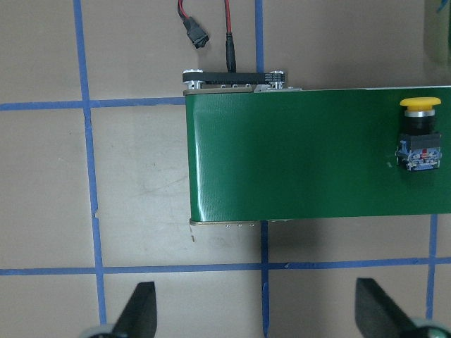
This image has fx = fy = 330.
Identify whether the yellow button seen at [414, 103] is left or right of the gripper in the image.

Right.

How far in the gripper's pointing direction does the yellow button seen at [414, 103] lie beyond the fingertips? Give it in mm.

216 millimetres.

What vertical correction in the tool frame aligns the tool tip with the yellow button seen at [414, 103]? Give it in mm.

Up: 108 millimetres.

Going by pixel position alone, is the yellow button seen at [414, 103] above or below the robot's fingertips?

Above.

